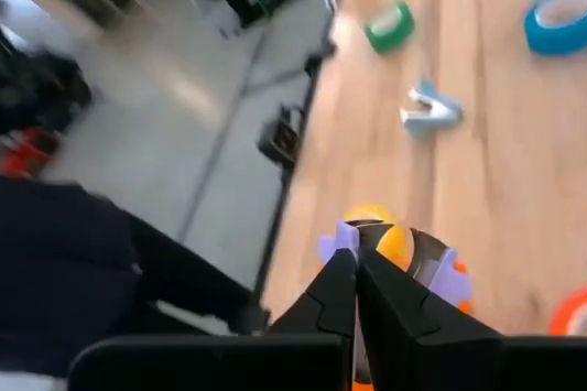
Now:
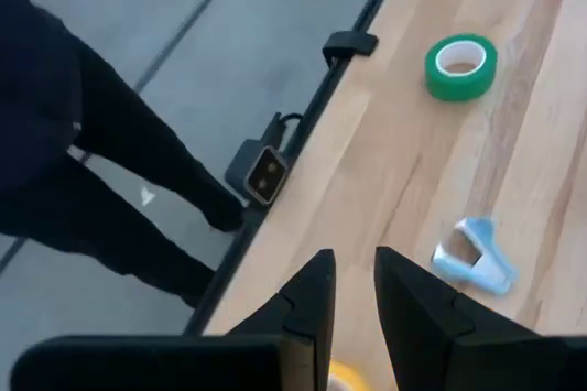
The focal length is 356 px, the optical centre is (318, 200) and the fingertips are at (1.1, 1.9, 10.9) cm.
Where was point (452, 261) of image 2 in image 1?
[414, 116]
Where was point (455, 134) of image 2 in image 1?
[401, 62]
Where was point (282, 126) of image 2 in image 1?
[288, 114]
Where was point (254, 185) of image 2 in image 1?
[278, 146]
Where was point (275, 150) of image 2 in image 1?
[287, 123]
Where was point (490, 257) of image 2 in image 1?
[438, 102]
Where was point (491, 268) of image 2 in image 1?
[442, 108]
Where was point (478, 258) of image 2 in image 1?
[431, 106]
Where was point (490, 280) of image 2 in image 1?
[443, 115]
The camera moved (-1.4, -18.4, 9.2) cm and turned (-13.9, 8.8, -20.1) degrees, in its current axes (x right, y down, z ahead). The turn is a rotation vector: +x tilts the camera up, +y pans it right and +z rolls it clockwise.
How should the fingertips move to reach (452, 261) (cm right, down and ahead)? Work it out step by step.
Same point in image 1: (414, 116)
Lens distortion: small
Corrected for the turn = (414, 116) rotated by (13.9, -8.8, 20.1) degrees = (402, 56)
Disparity in y = 56 - 261 = -205 px
Pixels from centre = 56 - 200 = -144 px
Depth = (focal length × move down - pixels from centre × move ahead) / disparity = (356 × (-18.4) - (-144) × 9.2) / (-205) = (-6550.4 - (-1324.8)) / (-205) = -5225.6 / (-205) = 25.5 cm
Right of the camera = (x - centre x) × depth / focal length = (452 - 318) × 25.5 / 356 = 9.6 cm
Down from the camera = (y - centre y) × depth / focal length = (261 - 200) × 25.5 / 356 = 4.4 cm
Offset = (right, down, depth) - fingertips = (9.6, 4.4, 25.5) - (1.1, 1.9, 10.9) = (8.5, 2.5, 14.6) cm
If I closed now, would that point be between the fingertips? no
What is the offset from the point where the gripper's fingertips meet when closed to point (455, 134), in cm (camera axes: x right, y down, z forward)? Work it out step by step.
Same point in image 1: (401, 62)
Lens distortion: small
Corrected for the turn = (401, 62) rotated by (13.9, -8.8, 20.1) degrees = (414, -8)
Disparity in y = -8 - 134 = -142 px
Pixels from centre = -8 - 200 = -208 px
Depth = (focal length × move down - pixels from centre × move ahead) / disparity = (356 × (-18.4) - (-208) × 9.2) / (-142) = (-6550.4 - (-1913.6)) / (-142) = -4636.8 / (-142) = 32.7 cm
Right of the camera = (x - centre x) × depth / focal length = (455 - 318) × 32.7 / 356 = 12.6 cm
Down from the camera = (y - centre y) × depth / focal length = (134 - 200) × 32.7 / 356 = -6.1 cm
Offset = (right, down, depth) - fingertips = (12.6, -6.1, 32.7) - (1.1, 1.9, 10.9) = (11.5, -8.0, 21.8) cm
If I closed now, would that point be between the fingertips? no
